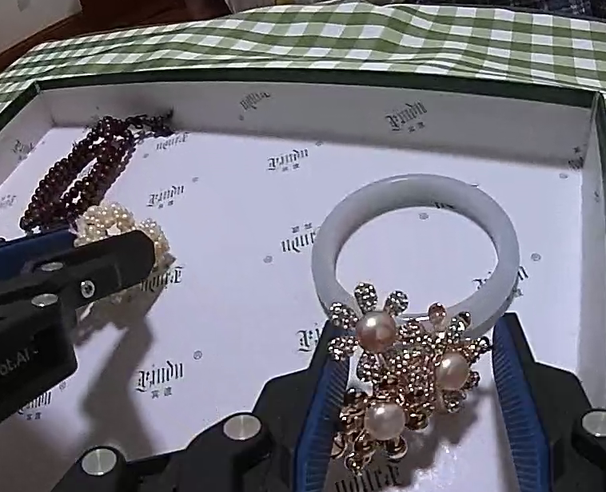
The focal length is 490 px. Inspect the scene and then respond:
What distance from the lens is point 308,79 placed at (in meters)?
0.200

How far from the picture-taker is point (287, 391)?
0.092 m

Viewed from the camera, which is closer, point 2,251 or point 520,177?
point 2,251

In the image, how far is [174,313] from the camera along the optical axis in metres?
0.174

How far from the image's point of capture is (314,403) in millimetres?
88

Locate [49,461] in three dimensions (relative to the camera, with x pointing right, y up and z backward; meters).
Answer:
(-0.094, -0.075, -0.145)

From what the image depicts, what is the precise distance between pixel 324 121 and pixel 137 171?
0.324 feet

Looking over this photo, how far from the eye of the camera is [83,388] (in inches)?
6.37

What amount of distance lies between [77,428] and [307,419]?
111 mm

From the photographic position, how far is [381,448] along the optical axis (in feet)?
0.411

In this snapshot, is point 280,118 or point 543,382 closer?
point 543,382

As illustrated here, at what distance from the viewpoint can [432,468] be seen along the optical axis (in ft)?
0.388

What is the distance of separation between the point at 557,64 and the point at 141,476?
0.302 m

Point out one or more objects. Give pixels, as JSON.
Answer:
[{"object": "pale jade-white bangle", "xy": [418, 249]}]

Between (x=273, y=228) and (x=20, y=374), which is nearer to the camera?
(x=20, y=374)

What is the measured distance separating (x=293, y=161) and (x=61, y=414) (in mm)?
141

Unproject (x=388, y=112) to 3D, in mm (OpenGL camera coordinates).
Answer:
(34, 55, -194)

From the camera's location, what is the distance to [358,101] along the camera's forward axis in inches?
7.75
